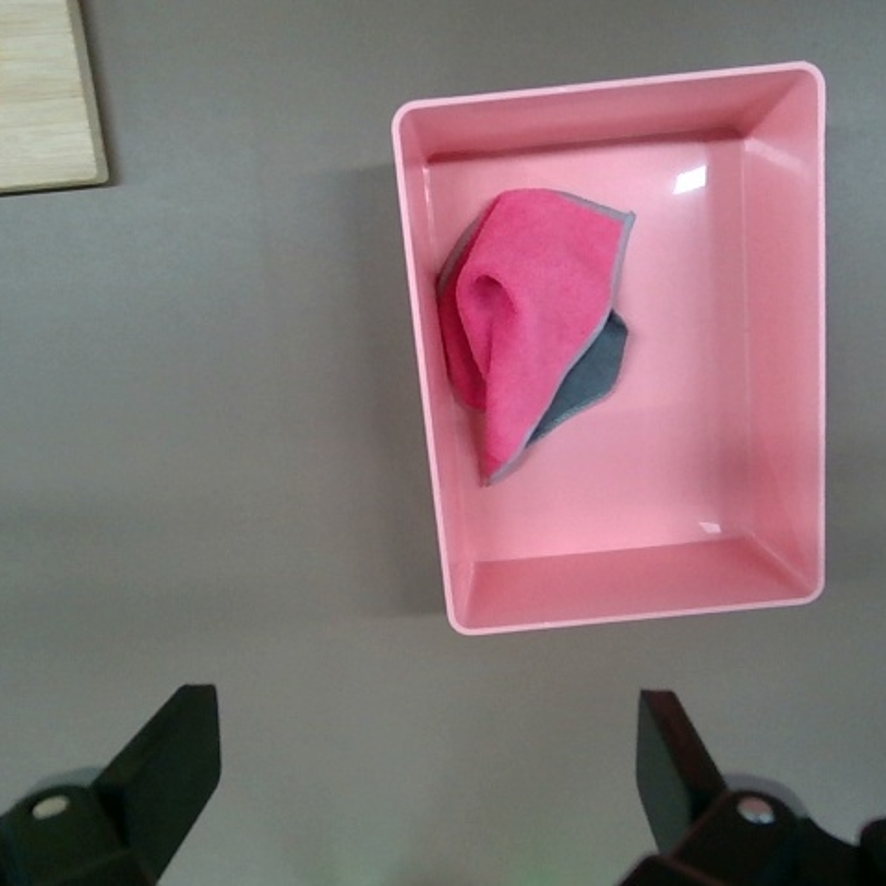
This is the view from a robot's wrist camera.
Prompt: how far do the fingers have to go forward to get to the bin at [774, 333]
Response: 32.8 cm

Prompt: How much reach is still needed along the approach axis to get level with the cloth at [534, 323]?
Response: 31.1 cm

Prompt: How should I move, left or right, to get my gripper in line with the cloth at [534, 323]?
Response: right

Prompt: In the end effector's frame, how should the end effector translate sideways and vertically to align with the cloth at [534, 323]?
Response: 4.7 cm to the right, 10.3 cm up

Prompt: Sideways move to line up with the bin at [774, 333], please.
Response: 21.1 cm to the right

